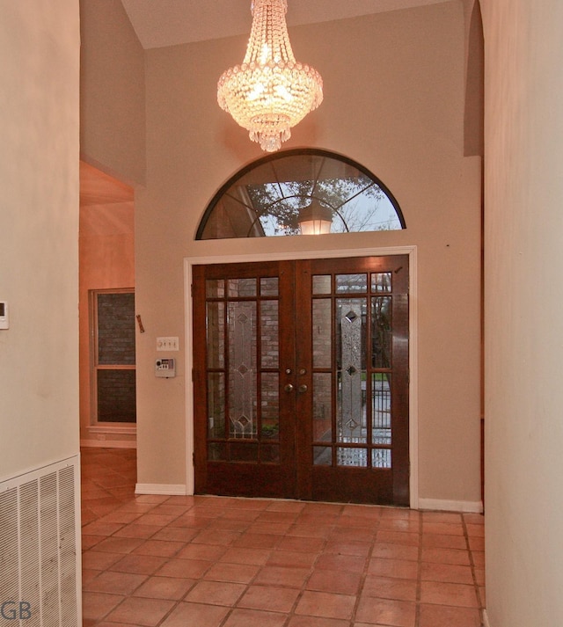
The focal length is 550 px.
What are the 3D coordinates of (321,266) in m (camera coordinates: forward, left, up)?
(4.76, -0.35, 0.41)

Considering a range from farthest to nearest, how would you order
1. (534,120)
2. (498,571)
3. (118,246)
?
(118,246) → (498,571) → (534,120)

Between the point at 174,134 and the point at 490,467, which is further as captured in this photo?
the point at 174,134

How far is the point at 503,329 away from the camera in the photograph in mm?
2049

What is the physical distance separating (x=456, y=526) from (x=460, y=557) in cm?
58

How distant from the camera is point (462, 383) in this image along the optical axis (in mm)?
4484

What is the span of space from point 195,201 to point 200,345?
1.32 metres

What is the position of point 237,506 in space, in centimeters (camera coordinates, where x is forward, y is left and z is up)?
(473, 38, -167)

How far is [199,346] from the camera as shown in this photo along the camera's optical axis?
16.5 ft

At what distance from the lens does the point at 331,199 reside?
191 inches

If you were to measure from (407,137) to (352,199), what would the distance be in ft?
2.23

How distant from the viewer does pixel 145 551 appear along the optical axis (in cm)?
377

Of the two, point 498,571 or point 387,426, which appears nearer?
point 498,571

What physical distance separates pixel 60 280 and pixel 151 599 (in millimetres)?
1868

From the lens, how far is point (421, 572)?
3.39 meters

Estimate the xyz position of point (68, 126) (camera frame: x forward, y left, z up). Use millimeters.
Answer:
(2654, 1037, 911)

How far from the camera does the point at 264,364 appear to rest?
16.0 feet

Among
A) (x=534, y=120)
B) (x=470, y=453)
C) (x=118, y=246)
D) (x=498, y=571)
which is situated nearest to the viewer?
(x=534, y=120)

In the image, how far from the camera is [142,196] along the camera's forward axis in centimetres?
516

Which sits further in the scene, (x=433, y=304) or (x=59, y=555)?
(x=433, y=304)

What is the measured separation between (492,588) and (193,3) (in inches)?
190

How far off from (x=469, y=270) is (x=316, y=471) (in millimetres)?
2152

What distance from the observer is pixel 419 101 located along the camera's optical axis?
15.0ft
